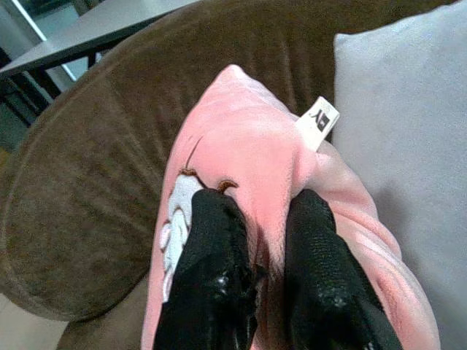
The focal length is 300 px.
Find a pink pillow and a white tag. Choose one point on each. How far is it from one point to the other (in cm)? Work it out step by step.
Pink pillow: pixel (241, 138), depth: about 9.5 cm
White tag: pixel (315, 124), depth: about 11.6 cm
Gap in the image plane: about 3.1 cm
Depth gap = 11.6 - 9.5 = 2.1 cm
Distance = sqrt(gap in the image plane^2 + depth gap^2) = sqrt(3.1^2 + 2.1^2) = 3.7 cm
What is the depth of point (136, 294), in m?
0.556
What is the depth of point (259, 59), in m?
0.424
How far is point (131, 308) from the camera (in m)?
0.536
